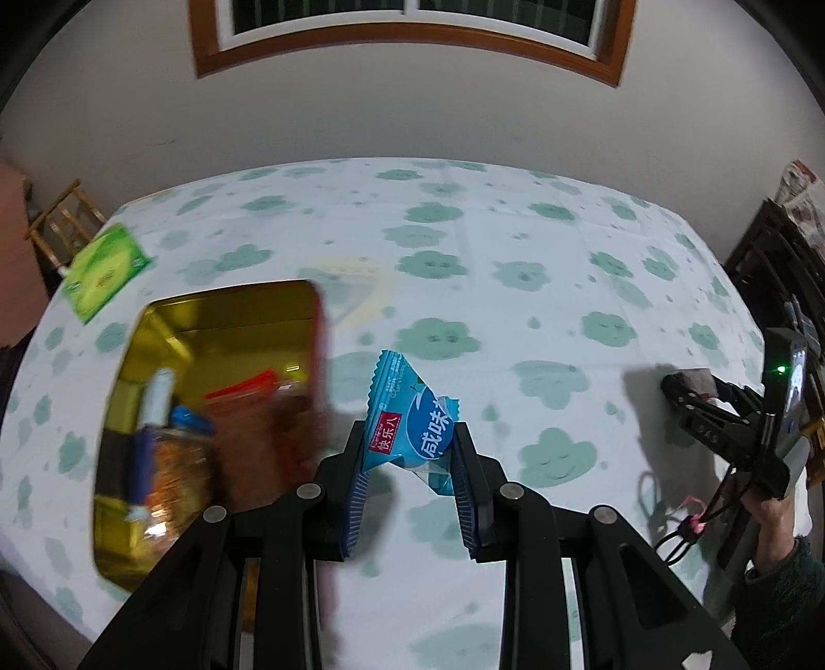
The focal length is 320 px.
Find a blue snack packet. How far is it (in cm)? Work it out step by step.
Pixel: (408, 431)
Edge pixels: (366, 419), (453, 425)
Apparent size = √((453 - 366)² + (425 - 419)²) = 87 px
Physical size ≈ 3.2 cm
Depth = focal length × physical size / apparent size = 320 × 3.2 / 87 = 11.8 cm
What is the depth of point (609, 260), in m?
0.34
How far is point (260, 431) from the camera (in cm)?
17.6
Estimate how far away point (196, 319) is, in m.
0.23
